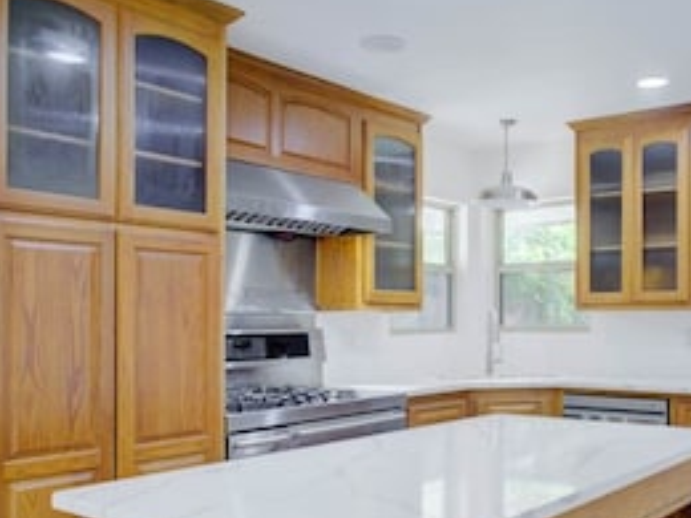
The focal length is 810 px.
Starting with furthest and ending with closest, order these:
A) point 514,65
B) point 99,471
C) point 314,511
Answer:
point 514,65 → point 99,471 → point 314,511

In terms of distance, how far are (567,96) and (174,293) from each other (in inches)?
92.2

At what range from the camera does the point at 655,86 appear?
13.0 ft

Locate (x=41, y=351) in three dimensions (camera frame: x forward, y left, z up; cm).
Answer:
(276, 92, -30)

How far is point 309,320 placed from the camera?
4.41 meters

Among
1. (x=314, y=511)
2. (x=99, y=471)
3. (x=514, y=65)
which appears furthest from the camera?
(x=514, y=65)

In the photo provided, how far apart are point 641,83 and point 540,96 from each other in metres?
0.55

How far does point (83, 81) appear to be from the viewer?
2.93 m

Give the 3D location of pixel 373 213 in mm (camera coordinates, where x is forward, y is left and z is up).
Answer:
(4119, -166, 219)

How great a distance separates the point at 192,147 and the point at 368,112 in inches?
55.3

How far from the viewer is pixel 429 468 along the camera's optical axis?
74.3 inches

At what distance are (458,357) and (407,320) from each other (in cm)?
55

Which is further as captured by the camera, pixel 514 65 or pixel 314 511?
pixel 514 65

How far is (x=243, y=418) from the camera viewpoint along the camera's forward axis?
3370mm

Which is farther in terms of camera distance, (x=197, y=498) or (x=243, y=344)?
(x=243, y=344)

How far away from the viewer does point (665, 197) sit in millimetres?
4316

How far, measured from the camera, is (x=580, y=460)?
6.33ft

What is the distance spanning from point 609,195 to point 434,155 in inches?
48.4

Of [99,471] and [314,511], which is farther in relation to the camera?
[99,471]

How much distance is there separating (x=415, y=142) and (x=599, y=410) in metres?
1.83

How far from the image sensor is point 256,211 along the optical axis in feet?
11.8

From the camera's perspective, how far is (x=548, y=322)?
5243 mm

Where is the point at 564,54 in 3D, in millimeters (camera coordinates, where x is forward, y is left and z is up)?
(3595, -1001, 920)
